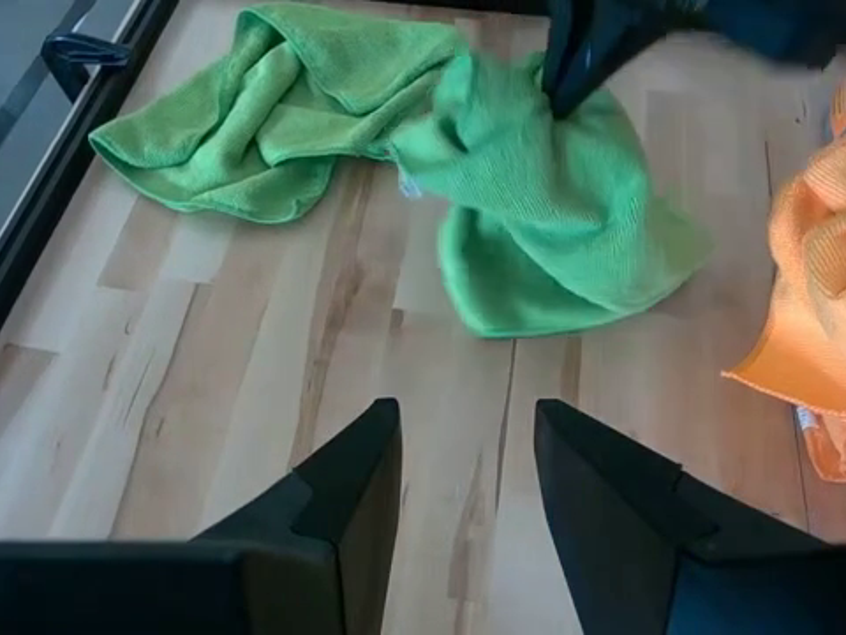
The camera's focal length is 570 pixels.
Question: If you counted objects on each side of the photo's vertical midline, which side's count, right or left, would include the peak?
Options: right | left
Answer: right

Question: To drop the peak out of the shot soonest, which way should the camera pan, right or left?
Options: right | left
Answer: left

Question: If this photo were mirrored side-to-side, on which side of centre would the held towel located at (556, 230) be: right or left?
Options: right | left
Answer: left

